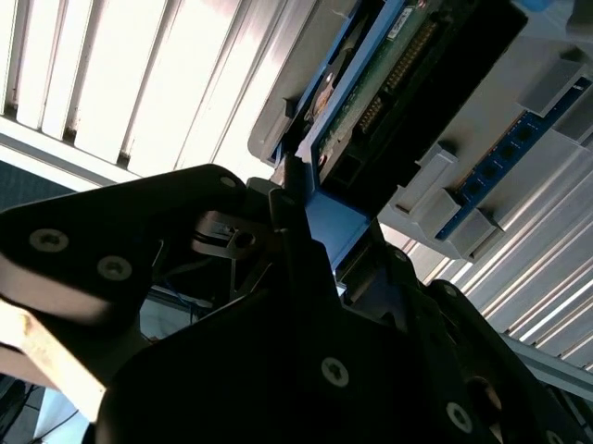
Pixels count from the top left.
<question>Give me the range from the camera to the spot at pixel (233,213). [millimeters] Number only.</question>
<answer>107</answer>
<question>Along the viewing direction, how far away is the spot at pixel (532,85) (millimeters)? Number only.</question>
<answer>238</answer>
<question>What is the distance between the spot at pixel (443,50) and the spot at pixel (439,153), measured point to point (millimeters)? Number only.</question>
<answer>165</answer>
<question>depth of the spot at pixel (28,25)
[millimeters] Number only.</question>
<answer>224</answer>
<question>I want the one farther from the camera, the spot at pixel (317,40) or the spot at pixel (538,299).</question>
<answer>spot at pixel (538,299)</answer>
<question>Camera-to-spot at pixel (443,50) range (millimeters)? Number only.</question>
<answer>99</answer>
